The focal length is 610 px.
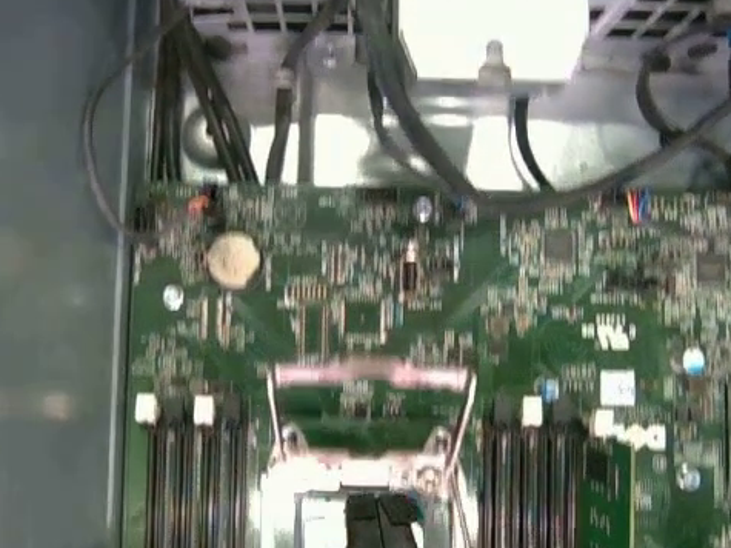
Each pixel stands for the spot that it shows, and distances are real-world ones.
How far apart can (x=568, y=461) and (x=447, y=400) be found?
4.9 centimetres

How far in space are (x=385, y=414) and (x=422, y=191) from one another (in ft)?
0.28

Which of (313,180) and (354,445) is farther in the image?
(313,180)

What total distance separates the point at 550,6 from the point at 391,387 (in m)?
0.14

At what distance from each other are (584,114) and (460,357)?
11.3 centimetres

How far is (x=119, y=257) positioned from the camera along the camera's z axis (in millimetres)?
223

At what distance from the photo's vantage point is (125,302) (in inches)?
8.93

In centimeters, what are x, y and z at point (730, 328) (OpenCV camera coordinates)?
(13.8, 2.1, 23.5)

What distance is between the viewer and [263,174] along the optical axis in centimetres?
24.9

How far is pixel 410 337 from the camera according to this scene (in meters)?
0.23

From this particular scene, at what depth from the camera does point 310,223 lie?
234 mm

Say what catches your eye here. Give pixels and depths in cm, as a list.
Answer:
- cpu cover (368, 373): 22.8 cm

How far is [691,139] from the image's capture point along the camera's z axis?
0.22 metres

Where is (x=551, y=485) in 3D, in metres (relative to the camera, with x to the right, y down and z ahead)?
(0.068, 0.078, 0.224)

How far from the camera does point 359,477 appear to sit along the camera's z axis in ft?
0.72

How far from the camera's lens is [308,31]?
0.24 metres

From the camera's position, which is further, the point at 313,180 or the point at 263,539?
the point at 313,180
